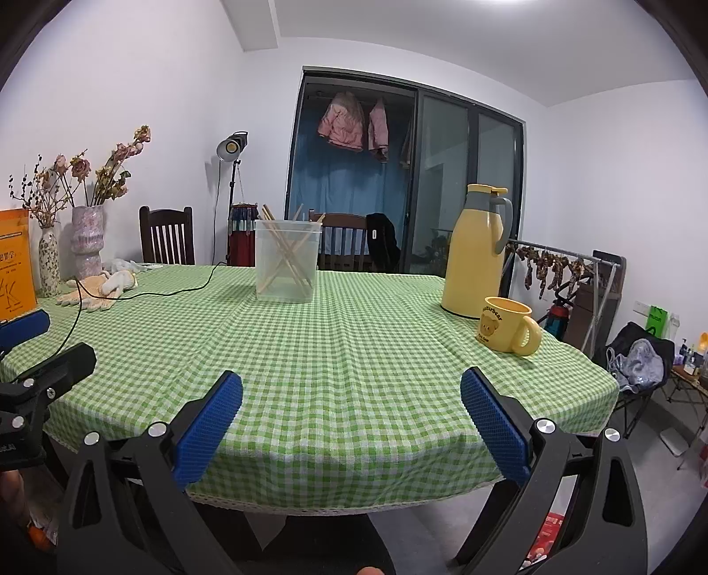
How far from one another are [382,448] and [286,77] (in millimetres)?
2584

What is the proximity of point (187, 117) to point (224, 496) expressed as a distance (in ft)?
5.962

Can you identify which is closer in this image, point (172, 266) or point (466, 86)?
point (172, 266)

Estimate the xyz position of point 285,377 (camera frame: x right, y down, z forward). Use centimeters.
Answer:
(-8.0, 10.1, 30.7)

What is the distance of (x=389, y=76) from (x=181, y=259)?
89.56 inches

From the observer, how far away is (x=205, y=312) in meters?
0.474

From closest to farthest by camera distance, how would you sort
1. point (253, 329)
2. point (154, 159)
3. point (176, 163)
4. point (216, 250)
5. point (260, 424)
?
point (260, 424), point (253, 329), point (154, 159), point (176, 163), point (216, 250)

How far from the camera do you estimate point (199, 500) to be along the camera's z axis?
0.188 meters

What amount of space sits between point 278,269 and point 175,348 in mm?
290

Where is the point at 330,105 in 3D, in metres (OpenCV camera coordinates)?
(-0.235, -2.010, 2.417)

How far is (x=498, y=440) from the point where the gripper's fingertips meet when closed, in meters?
0.076

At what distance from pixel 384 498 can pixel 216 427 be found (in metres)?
0.214

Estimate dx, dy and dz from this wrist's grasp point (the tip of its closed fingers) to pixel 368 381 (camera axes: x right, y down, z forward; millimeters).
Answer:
(18, 71, 188)

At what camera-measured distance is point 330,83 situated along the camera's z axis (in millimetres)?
2071

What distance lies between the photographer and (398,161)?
125.12 inches

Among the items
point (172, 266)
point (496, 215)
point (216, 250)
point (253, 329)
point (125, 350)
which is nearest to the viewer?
point (125, 350)

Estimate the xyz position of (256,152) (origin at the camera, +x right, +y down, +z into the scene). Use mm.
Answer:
(-766, -1126, 1889)

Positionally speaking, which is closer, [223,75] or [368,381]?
[368,381]

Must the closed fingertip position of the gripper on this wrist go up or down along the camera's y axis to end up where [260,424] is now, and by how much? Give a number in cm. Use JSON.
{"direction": "down", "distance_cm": 8.6}

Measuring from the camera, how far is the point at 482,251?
550 mm

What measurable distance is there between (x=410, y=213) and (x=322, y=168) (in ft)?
4.977

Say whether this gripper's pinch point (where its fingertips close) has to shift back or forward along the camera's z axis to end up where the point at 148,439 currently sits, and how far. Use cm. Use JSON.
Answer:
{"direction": "back", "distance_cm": 7.3}

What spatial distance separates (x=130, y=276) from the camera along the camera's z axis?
53.5 centimetres

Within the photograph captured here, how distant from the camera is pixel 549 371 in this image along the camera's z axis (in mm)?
341

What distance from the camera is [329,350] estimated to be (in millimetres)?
389

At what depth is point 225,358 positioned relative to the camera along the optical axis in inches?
12.96

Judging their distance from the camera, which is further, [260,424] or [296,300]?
[296,300]
